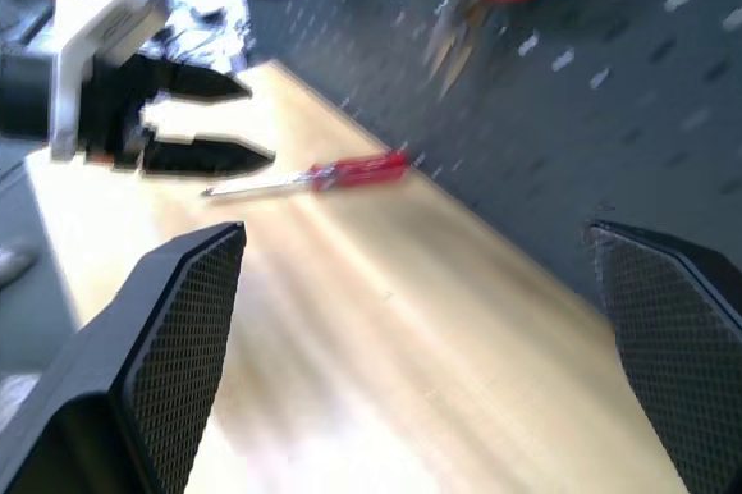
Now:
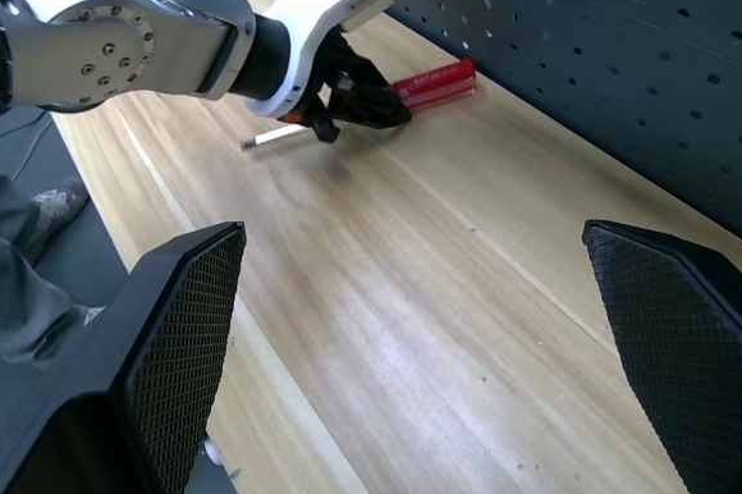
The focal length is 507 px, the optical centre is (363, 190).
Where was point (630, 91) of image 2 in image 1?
[520, 188]
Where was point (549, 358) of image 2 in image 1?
[439, 405]
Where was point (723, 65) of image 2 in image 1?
[578, 170]
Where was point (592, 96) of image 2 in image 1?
[495, 192]
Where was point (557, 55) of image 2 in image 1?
[469, 156]
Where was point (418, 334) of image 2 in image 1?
[329, 377]
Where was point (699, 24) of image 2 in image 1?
[560, 138]
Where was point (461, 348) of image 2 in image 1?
[364, 391]
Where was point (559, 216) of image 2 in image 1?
[462, 288]
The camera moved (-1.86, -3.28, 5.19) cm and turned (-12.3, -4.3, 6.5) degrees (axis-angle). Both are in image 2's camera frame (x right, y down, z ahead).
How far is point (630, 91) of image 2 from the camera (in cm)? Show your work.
Match in image 1: (520, 188)
Lens distortion: small
Without the rotation = (520, 188) rotated by (12.3, 4.3, -6.5) degrees = (560, 55)
Shift in x = 560 − 630 = -70 px
Pixels from centre = 560 − 363 = 197 px
Depth = (focal length × move right − pixels from centre × move ahead) / shift = (507 × (-1.86) − 197 × 5.19) / (-70) = (-943.02 − 1022.43) / (-70) = -1965.45 / (-70) = 28.1 cm
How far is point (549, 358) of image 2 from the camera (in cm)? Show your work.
Match in image 1: (439, 405)
Lens distortion: small
Without the rotation = (439, 405) rotated by (12.3, 4.3, -6.5) degrees = (489, 277)
Shift in y = 277 − 358 = -81 px
Pixels from centre = 277 − 190 = 87 px
Depth = (focal length × move down − pixels from centre × move ahead) / shift = (507 × (-3.28) − 87 × 5.19) / (-81) = (-1662.96 − 451.53) / (-81) = -2114.49 / (-81) = 26.1 cm
